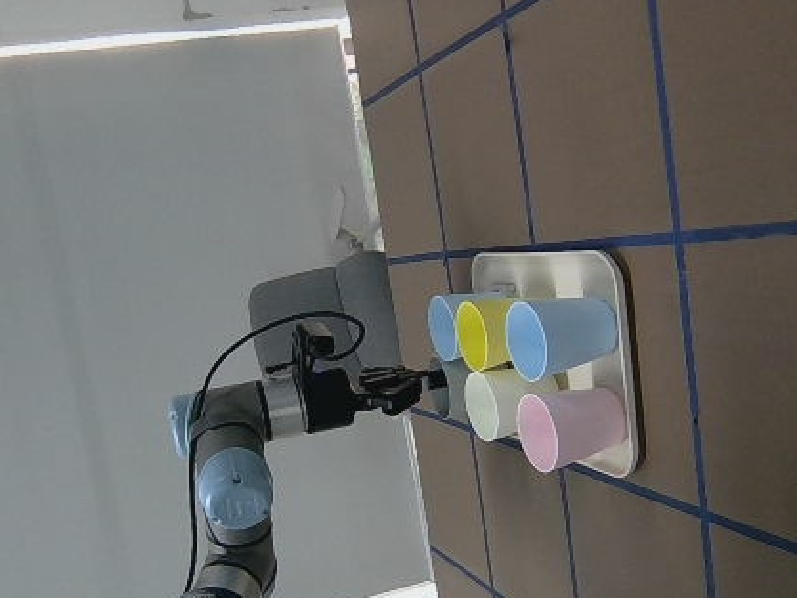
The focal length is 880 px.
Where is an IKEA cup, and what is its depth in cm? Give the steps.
Position in the image: (482, 316)
Edges: (485, 299), (485, 369)
Apparent size = 369 - 299 = 70 px
True size ≈ 7.3 cm
Depth = focal length * true size / apparent size = 880 * 7.3 / 70 = 91.8 cm
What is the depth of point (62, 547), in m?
2.344
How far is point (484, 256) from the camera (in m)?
1.052
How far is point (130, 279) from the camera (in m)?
2.338
